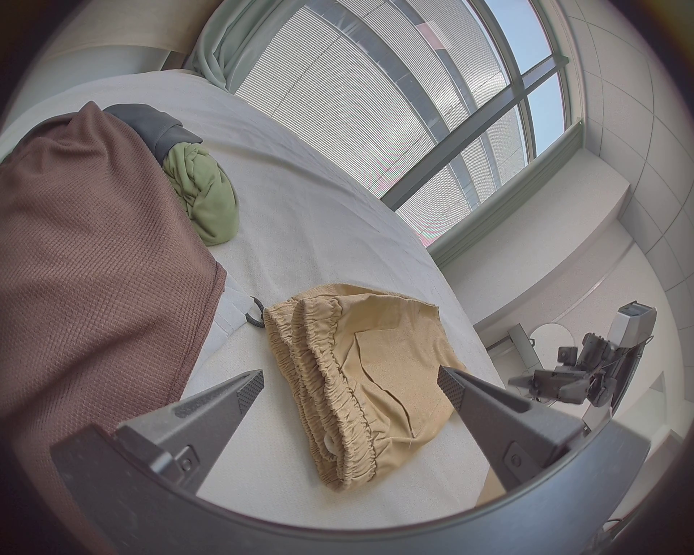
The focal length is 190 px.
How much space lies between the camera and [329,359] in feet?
0.413

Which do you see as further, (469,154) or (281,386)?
(469,154)

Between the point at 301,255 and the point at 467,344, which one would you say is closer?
the point at 301,255

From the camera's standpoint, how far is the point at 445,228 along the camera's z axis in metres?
1.763

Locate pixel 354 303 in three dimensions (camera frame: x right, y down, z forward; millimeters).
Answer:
(7, 21, 155)

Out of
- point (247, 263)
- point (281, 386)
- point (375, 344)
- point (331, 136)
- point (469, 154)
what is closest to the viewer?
point (281, 386)

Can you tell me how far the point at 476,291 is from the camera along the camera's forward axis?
5.844 feet

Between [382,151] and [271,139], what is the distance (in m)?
0.949

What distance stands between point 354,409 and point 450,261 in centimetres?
226.7

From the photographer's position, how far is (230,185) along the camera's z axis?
18.4 centimetres

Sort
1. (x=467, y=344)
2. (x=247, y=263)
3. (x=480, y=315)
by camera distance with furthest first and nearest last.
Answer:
(x=480, y=315) → (x=467, y=344) → (x=247, y=263)

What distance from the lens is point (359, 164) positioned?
1194 mm

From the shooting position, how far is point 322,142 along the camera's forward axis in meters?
1.004

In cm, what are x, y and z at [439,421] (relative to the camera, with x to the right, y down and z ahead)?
(10.8, 16.6, 16.9)

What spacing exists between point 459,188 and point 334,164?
1176 millimetres

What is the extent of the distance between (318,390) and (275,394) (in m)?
0.043

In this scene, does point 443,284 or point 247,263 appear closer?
point 247,263

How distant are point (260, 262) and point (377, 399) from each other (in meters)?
0.180

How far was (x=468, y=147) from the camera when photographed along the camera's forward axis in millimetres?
1129

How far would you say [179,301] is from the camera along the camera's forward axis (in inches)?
3.54

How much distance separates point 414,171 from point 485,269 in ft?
4.305

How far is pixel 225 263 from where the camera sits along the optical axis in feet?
0.537

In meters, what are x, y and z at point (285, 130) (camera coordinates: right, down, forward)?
(-0.283, -0.684, 0.704)
